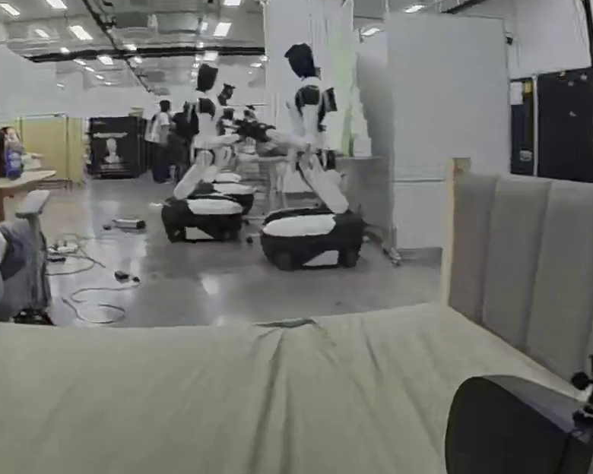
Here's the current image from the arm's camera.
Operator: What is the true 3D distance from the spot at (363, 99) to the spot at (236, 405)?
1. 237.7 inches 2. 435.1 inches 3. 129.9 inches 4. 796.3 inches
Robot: 3. 129.9 inches
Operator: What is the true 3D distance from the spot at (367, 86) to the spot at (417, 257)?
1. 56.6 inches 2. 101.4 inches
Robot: 1. 56.6 inches
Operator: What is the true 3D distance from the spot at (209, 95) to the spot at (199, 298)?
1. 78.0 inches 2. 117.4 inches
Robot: 1. 78.0 inches
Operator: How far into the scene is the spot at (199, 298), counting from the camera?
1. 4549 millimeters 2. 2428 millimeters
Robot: 2. 2428 millimeters
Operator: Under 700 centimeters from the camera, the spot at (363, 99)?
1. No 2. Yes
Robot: 2. Yes
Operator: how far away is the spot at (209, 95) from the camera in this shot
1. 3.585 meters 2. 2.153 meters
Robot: 1. 3.585 meters
